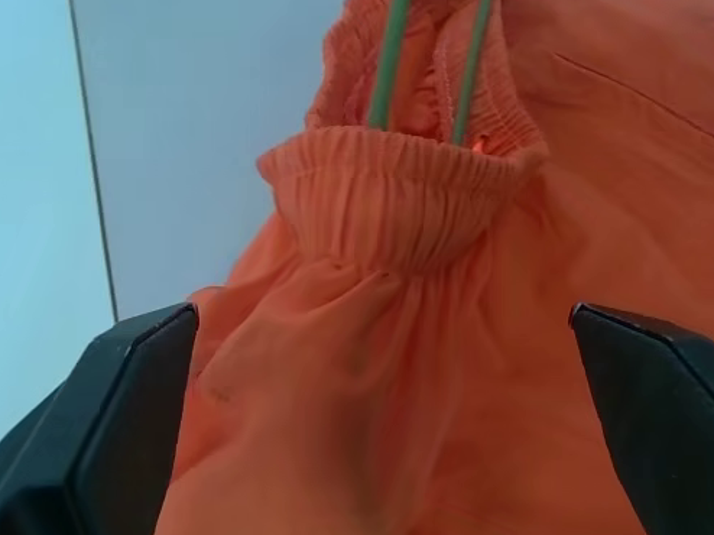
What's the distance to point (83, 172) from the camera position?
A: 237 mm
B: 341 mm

B

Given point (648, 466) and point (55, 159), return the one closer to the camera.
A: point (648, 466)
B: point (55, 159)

A

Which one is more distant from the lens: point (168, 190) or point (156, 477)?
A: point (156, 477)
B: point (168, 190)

B

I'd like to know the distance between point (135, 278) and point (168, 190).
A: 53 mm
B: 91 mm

A

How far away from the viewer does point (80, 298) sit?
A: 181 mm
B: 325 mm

B

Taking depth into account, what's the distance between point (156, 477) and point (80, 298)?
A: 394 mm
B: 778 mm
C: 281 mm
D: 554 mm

C

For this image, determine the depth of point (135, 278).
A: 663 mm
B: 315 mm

B

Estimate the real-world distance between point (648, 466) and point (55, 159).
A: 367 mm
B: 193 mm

A

